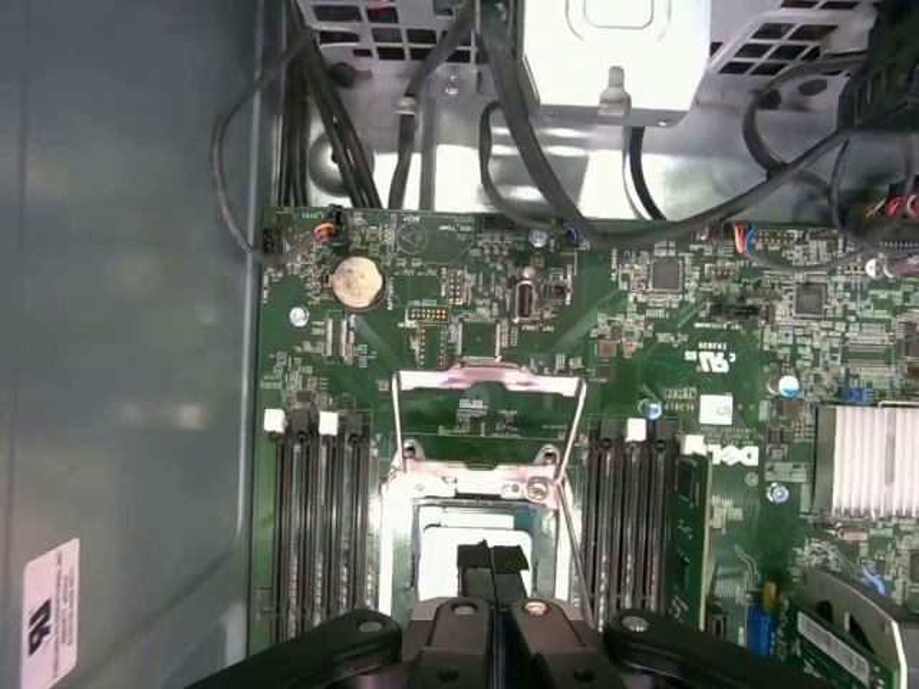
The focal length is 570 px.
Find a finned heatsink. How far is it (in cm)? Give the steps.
Pixel: (866, 465)
Edges: (866, 408), (866, 516)
Size in pixels = 516 - 408 = 108 px
Actual size ~ 4.2 cm
Distance from the camera = focal length * actual size / size in pixels = 570 * 4.2 / 108 = 22.2 cm
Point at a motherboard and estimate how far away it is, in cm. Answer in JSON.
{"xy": [636, 415], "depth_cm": 22.8}
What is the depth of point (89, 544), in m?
0.132
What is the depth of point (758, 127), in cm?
24.2
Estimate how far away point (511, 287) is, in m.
0.229
